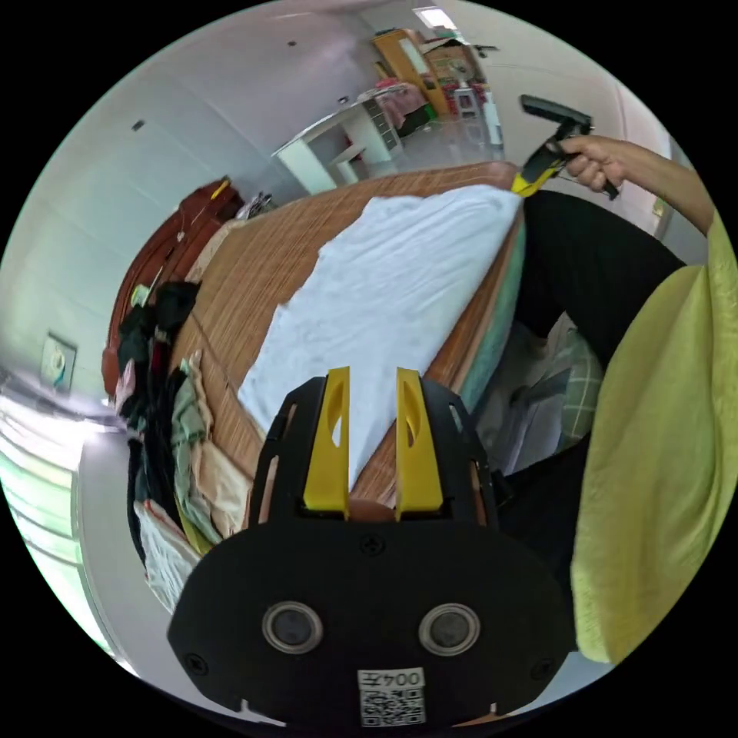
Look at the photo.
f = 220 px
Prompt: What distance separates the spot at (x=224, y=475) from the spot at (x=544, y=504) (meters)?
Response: Measured in 3D, the distance from the spot at (x=224, y=475) to the spot at (x=544, y=504) is 0.66 meters.

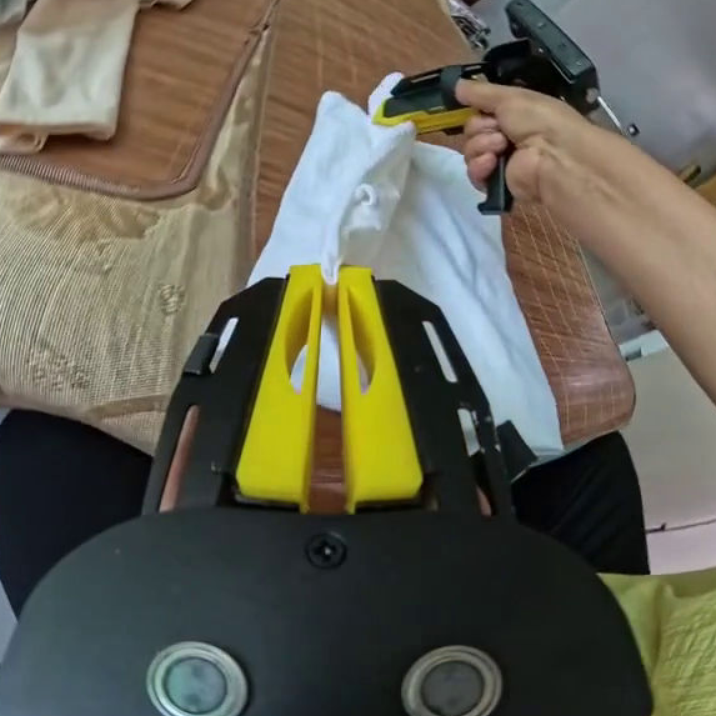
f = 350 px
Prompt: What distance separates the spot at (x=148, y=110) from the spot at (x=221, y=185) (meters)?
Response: Measured in 3D, the distance from the spot at (x=148, y=110) to the spot at (x=221, y=185) is 0.12 meters.

